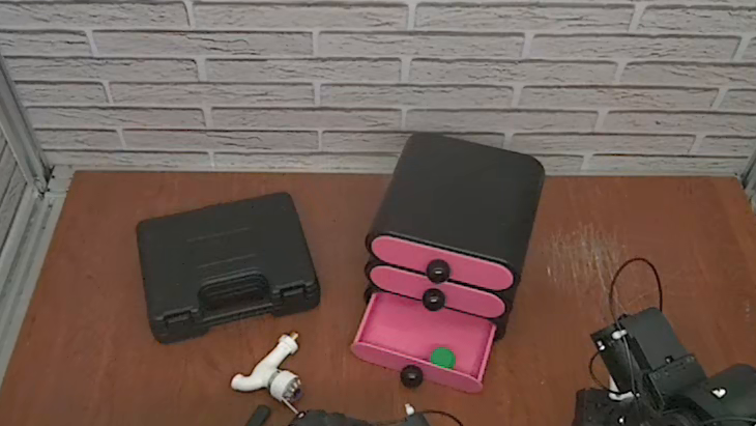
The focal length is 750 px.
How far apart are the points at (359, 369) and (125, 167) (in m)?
0.556
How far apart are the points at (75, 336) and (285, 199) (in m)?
0.353
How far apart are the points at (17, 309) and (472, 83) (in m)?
0.749
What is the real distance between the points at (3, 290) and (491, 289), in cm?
73.6
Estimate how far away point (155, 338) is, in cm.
102.3
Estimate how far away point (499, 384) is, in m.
0.999
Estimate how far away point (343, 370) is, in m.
1.000
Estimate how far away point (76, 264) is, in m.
1.116
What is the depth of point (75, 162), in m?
1.259
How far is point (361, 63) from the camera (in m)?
1.110
